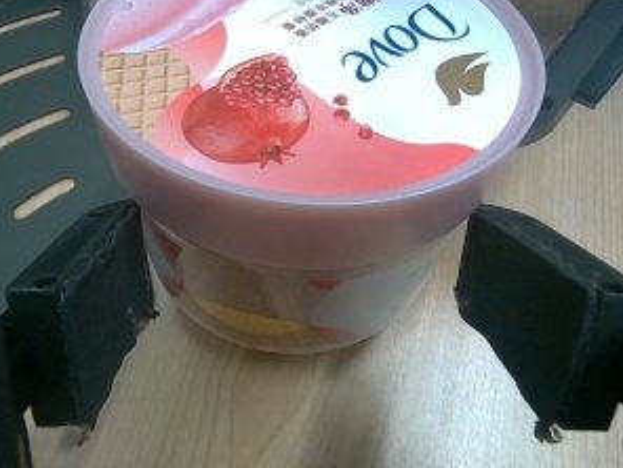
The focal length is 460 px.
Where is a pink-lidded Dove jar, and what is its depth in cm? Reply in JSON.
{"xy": [314, 91], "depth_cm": 8.0}
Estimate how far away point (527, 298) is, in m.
0.071
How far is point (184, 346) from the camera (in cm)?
14.6
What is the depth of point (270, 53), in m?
0.085
